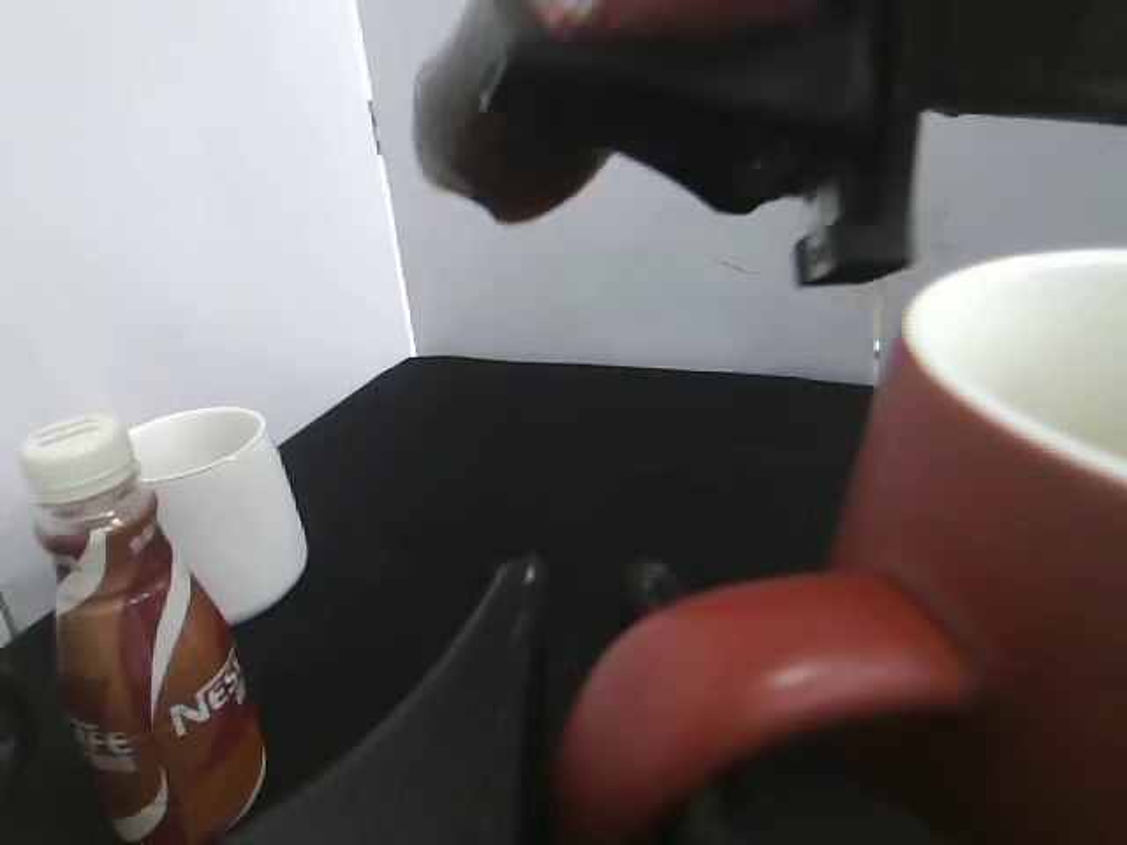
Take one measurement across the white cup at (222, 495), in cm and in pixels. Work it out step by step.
Actual span ~ 12.2 cm
Edge pixels: (186, 410), (269, 607)
Span in pixels = sqrt((269 - 186)**2 + (607 - 410)**2) = 214 px
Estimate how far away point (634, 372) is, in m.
0.70
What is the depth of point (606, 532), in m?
0.49
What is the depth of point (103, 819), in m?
0.34
